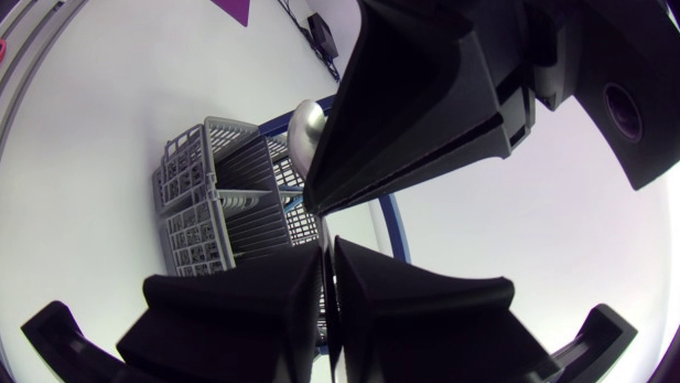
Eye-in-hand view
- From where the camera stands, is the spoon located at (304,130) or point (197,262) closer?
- The spoon located at (304,130)
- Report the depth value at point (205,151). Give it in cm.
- 16.7 cm
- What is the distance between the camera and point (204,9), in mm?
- 346 mm
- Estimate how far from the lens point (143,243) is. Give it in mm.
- 190 mm
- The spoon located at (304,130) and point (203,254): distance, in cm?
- 13.2 cm
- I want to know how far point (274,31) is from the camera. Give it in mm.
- 612 mm
